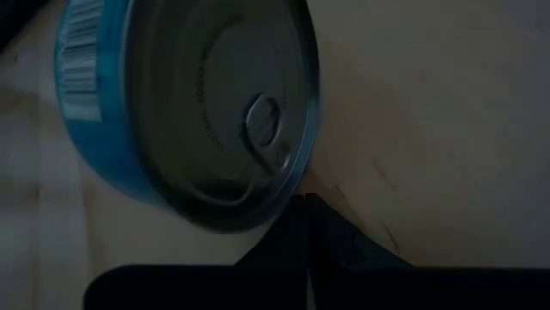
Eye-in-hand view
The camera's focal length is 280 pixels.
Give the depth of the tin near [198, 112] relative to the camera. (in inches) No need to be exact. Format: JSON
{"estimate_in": 3}

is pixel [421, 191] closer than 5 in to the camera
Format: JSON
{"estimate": true}

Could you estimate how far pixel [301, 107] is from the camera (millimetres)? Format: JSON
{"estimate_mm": 105}

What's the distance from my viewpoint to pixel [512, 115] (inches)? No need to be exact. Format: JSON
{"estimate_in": 4}

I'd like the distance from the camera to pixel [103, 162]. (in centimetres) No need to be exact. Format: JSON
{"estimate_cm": 7}

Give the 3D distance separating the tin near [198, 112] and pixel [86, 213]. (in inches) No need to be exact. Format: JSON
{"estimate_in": 6}

